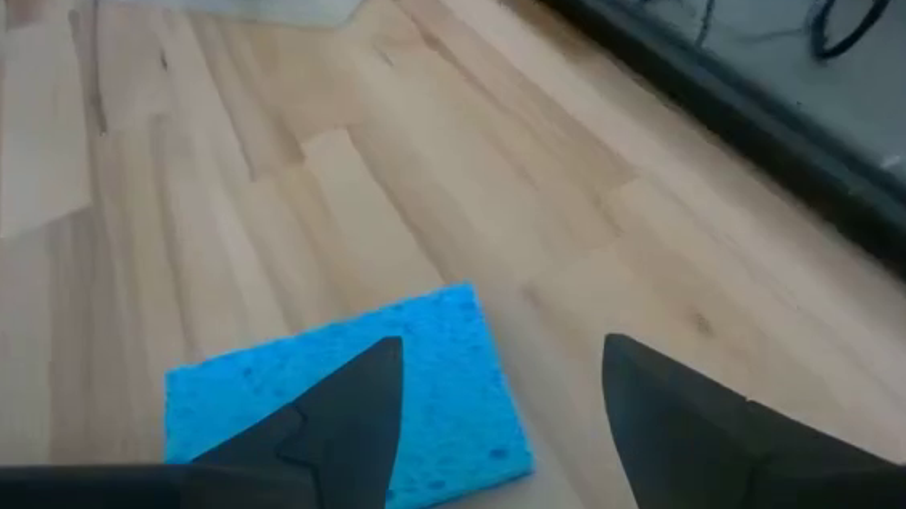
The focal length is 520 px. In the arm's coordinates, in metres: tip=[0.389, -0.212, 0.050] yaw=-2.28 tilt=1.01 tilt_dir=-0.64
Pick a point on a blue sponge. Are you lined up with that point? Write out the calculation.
Blue sponge: at (465, 450)
Going straight down, the gripper lands at: (513, 431)
Offset right in the image ≈ -0.014 m
Offset up in the image ≈ -0.005 m
Image right, in the arm's axes = (cos(yaw), sin(yaw)) = (cos(-2.28), sin(-2.28)) = (-0.651, -0.759)
Image up, in the arm's axes = (-sin(yaw), cos(yaw)) = (0.759, -0.651)
Move = offset right * image right + offset up * image up = -0.014 * (-0.651, -0.759) + (-0.005) * (0.759, -0.651) = (0.005, 0.014) m
Target = tip + move = (0.389, -0.212) + (0.005, 0.014) = (0.394, -0.198) m
Length of the move = sqrt(0.005^2 + 0.014^2) = 0.015 m
Lined up (within 0.02 m)? 0.015 < 0.02, so yes
